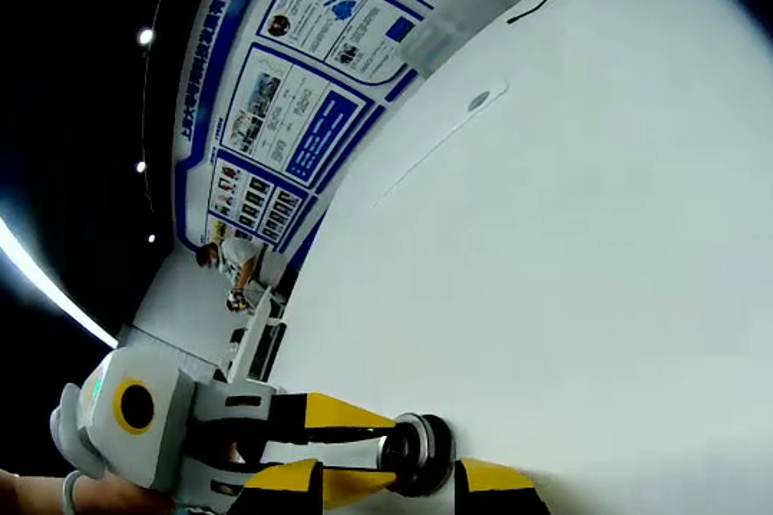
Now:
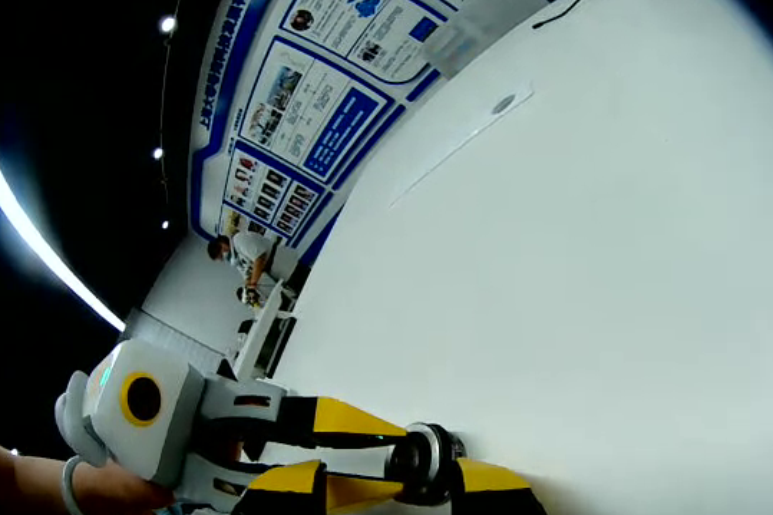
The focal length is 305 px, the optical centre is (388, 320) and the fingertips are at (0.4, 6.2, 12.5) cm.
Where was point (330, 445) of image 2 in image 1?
[322, 440]
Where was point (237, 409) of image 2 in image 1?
[228, 410]
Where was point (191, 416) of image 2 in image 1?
[184, 420]
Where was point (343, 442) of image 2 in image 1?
[334, 436]
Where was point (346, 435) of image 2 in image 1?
[337, 429]
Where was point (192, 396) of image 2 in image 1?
[184, 400]
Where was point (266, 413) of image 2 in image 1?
[257, 413]
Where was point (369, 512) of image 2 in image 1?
[364, 505]
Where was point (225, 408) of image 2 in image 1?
[217, 409]
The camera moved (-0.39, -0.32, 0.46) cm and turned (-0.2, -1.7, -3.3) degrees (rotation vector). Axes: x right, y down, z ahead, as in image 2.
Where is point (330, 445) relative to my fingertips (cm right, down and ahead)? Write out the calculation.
Match in image 1: (322, 440)
Lens distortion: small
With the camera's turn undone = (322, 440) rotated by (0.2, 1.7, 3.3) degrees = (325, 434)
Shift in y = 434 - 445 = -11 px
Pixels from centre = 434 - 320 = 114 px
Depth = (focal length * move down - pixels from centre * move ahead) / shift = (305 * (-0.32) - 114 * 0.46) / (-11) = (-97.6 - 52.44) / (-11) = -150.04 / (-11) = 13.6 cm
Right of the camera: about -2.8 cm
Down from the camera: about 6.0 cm
From the fingertips = (right, down, depth) - fingertips = (-2.8, 6.0, 13.6) - (0.4, 6.2, 12.5) = (-3.2, -0.2, 1.1) cm
Is that point where the fingertips would close? maybe
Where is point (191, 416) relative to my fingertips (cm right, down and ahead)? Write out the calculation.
Match in image 1: (184, 420)
Lens distortion: large, but it has little effect on this depth
With the camera's turn undone = (184, 420) rotated by (0.2, 1.7, 3.3) degrees = (192, 406)
Shift in y = 406 - 416 = -10 px
Pixels from centre = 406 - 320 = 86 px
Depth = (focal length * move down - pixels from centre * move ahead) / shift = (305 * (-0.32) - 86 * 0.46) / (-10) = (-97.6 - 39.56) / (-10) = -137.16 / (-10) = 13.7 cm
Right of the camera: about -10.9 cm
Down from the camera: about 5.4 cm
From the fingertips = (right, down, depth) - fingertips = (-10.9, 5.4, 13.7) - (0.4, 6.2, 12.5) = (-11.3, -0.8, 1.2) cm
Is that point where the fingertips would close? no
